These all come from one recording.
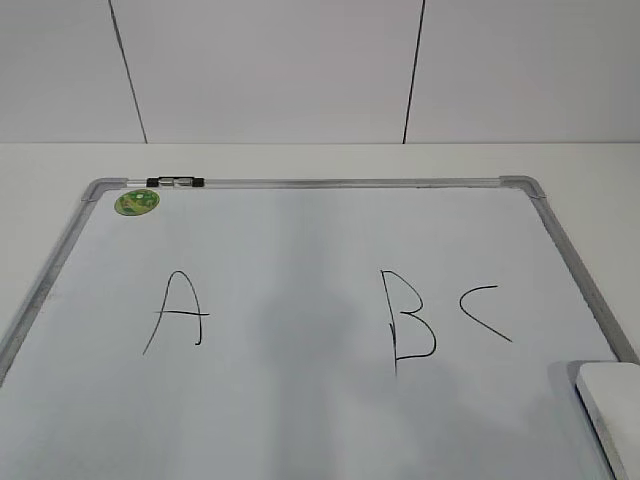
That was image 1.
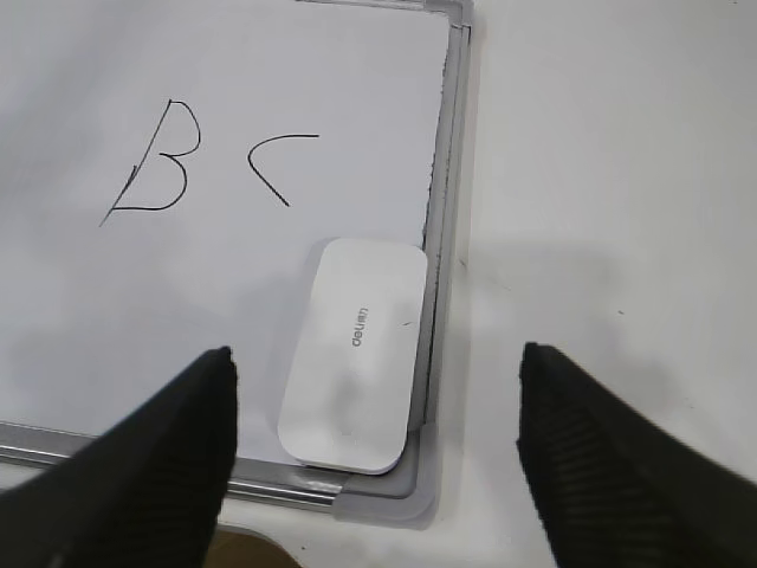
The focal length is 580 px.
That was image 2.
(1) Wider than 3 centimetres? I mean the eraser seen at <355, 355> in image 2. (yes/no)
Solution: yes
